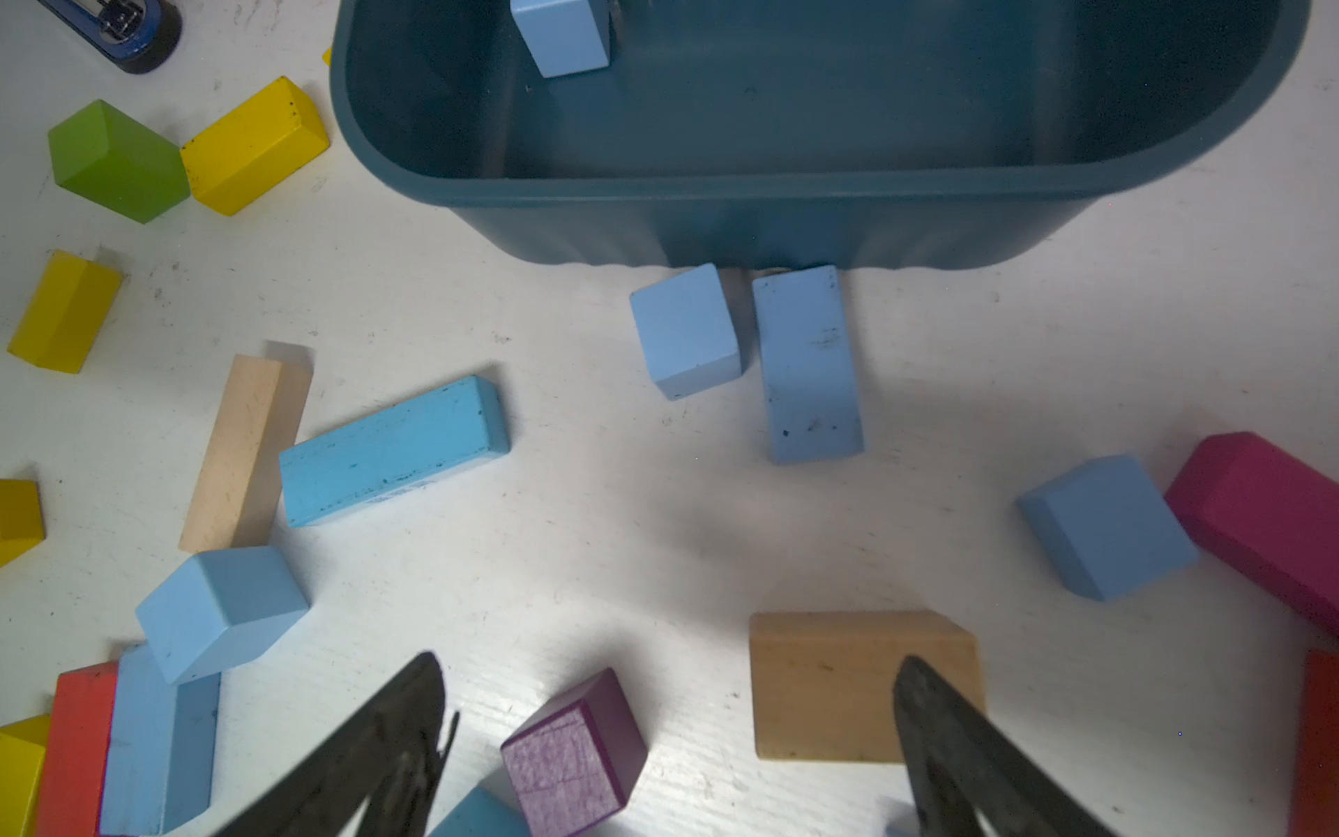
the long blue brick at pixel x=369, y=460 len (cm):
8.9
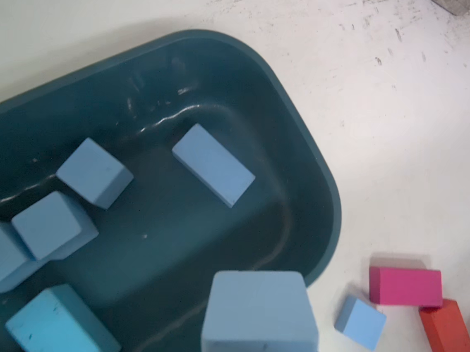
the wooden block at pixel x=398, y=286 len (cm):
6.2
